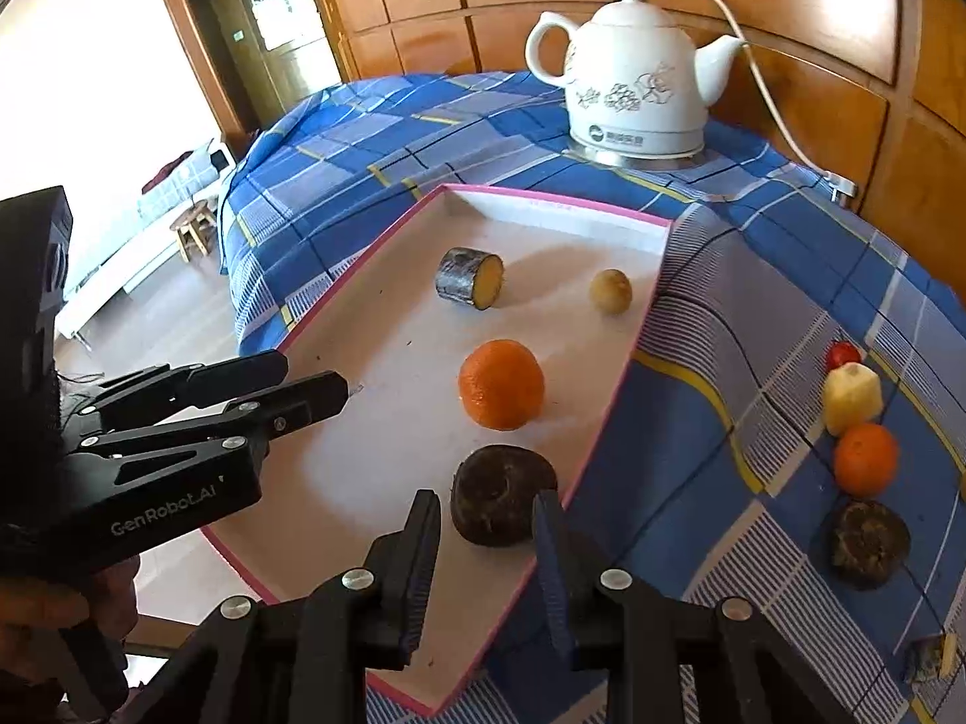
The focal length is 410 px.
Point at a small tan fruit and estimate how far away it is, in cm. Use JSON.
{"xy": [611, 289], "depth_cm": 21.8}
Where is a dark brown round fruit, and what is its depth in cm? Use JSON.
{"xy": [499, 481], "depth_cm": 15.9}
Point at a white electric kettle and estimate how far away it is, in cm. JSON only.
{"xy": [640, 88], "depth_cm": 26.7}
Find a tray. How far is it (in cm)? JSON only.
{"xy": [340, 481], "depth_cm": 20.2}
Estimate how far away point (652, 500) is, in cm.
15.5
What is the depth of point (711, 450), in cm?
16.3
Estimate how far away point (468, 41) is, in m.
0.621
